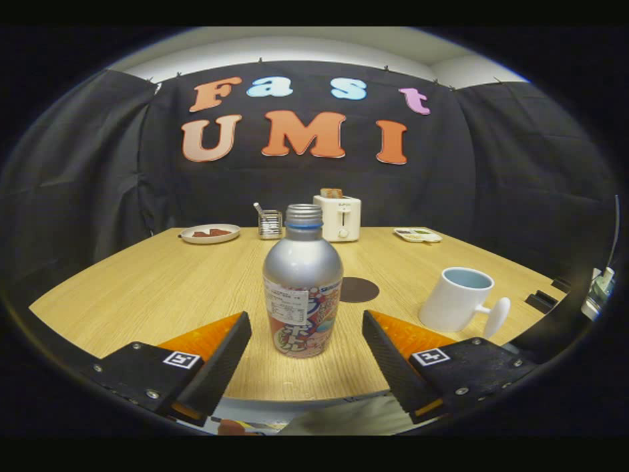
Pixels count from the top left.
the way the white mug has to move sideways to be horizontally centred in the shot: left.
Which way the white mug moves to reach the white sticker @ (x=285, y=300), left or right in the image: left.
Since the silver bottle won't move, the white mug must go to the left in the image to meet it.
